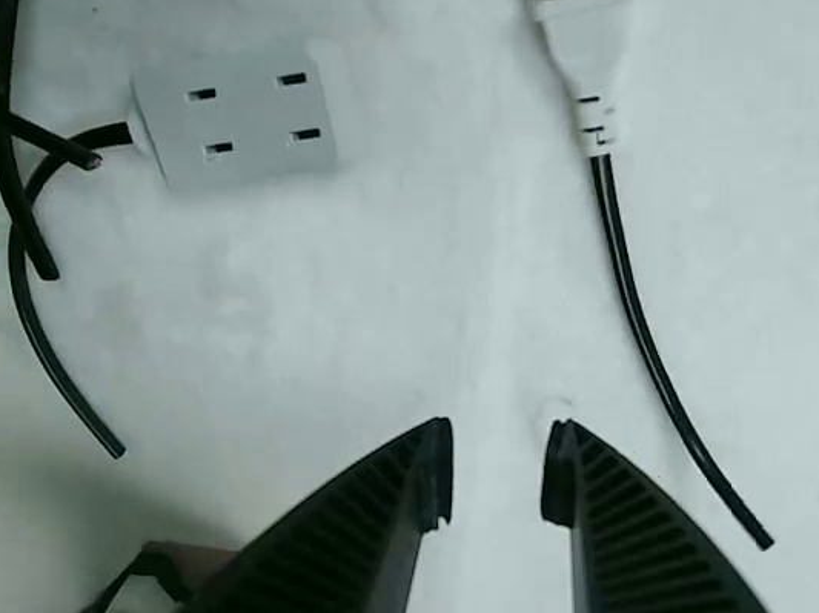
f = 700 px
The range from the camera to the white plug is 16.8cm.
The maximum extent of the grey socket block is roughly 4.3cm.
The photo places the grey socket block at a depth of 15.9cm.
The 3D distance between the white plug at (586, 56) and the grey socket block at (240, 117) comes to 8.2cm.
